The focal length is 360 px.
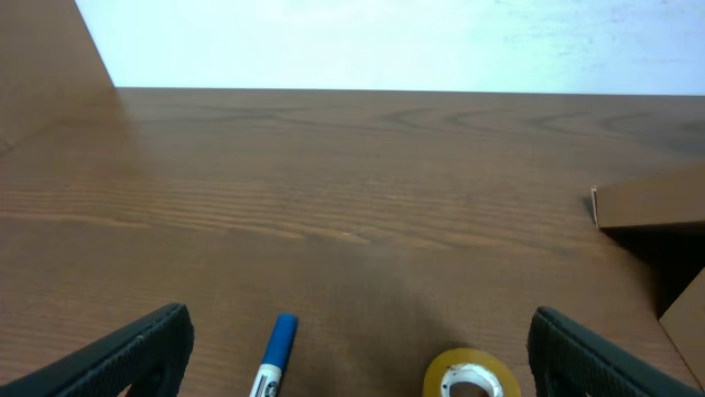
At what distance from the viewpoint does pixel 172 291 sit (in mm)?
293

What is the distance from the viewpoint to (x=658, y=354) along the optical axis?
23.6cm

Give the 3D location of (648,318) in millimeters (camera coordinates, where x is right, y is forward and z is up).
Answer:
(212, 256, -86)

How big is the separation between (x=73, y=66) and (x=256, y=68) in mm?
296

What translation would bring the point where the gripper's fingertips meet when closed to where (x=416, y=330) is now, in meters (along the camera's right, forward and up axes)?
(0.045, 0.162, -0.061)

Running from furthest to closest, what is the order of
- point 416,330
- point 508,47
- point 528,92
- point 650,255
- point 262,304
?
point 528,92
point 508,47
point 650,255
point 262,304
point 416,330

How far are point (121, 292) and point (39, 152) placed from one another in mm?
335

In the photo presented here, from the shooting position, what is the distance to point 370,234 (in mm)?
335

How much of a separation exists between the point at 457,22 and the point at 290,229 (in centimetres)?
37.9

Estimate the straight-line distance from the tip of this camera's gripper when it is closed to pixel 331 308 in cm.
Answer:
18.7

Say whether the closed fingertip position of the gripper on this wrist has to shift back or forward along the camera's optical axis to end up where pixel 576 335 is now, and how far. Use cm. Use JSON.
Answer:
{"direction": "back", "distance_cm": 1.8}

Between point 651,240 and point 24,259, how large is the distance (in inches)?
22.39

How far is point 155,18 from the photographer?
0.565m

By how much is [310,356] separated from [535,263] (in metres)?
0.199

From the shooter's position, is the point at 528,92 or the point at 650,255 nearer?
the point at 650,255

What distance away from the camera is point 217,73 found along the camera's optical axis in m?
0.612

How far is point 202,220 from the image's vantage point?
36.0cm

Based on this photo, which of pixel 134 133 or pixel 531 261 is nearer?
pixel 531 261

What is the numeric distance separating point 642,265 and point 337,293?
0.830 ft

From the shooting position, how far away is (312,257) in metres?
0.316

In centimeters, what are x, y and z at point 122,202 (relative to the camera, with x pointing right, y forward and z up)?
(-25.5, 38.9, -0.3)

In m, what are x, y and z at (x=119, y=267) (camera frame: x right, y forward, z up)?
(-0.210, 0.316, -0.061)

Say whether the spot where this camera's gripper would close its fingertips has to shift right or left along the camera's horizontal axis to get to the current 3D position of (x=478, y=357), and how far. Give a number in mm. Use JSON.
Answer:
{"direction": "right", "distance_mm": 78}

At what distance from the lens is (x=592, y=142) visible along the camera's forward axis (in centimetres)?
43.9

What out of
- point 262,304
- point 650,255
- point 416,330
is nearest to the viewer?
point 416,330

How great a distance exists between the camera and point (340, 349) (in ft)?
0.816

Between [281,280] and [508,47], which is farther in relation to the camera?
[508,47]
